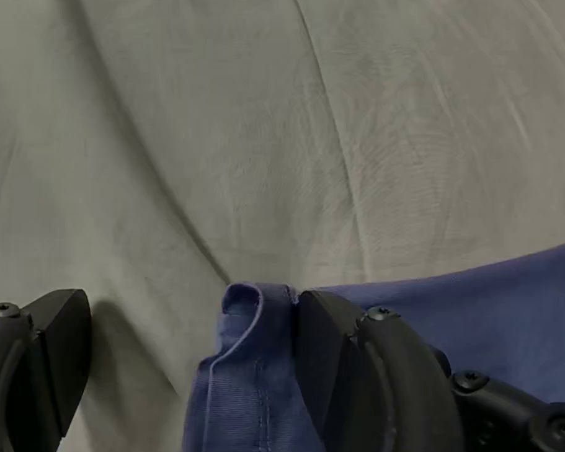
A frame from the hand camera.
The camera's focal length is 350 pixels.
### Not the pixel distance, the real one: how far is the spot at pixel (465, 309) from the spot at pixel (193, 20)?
The direct distance between the spot at pixel (465, 309) and the spot at pixel (193, 20) works out to 179 millimeters.

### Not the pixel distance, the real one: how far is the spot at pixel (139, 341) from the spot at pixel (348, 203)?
The direct distance between the spot at pixel (139, 341) and the spot at pixel (348, 203) works out to 86 millimeters.

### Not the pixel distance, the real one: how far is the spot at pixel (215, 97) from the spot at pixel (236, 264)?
The direct distance between the spot at pixel (215, 97) and the spot at pixel (236, 264) works out to 70 millimeters.

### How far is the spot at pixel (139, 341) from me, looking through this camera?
Looking through the camera, the spot at pixel (139, 341) is about 104 millimeters away.

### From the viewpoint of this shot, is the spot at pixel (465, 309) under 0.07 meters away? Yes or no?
no

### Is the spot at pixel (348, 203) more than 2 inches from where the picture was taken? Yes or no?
yes

